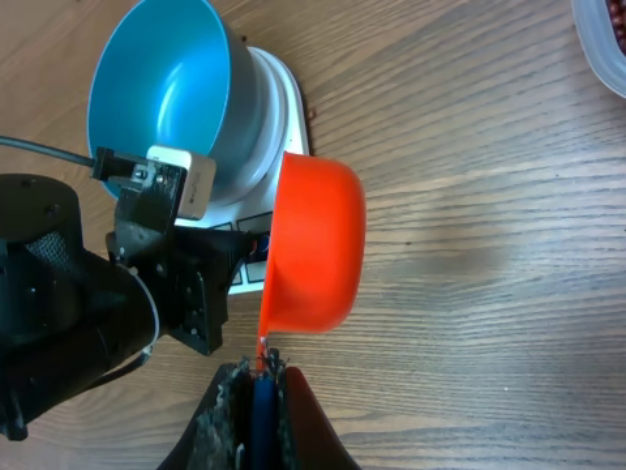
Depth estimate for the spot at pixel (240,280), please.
368 mm.
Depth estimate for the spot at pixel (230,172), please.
318 mm.
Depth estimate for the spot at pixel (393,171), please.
322 mm.
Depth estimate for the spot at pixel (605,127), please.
260 mm.
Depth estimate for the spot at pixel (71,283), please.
184 mm.
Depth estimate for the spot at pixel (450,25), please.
307 mm.
